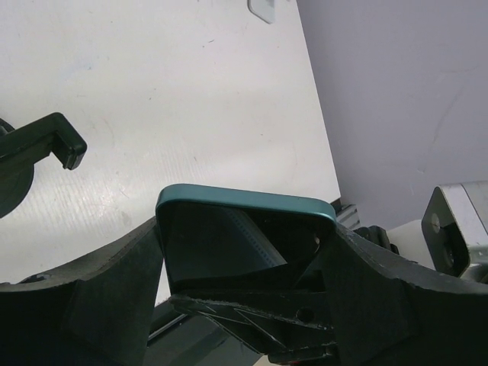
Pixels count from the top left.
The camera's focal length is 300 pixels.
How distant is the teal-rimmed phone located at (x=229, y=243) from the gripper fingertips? approximately 0.017 m
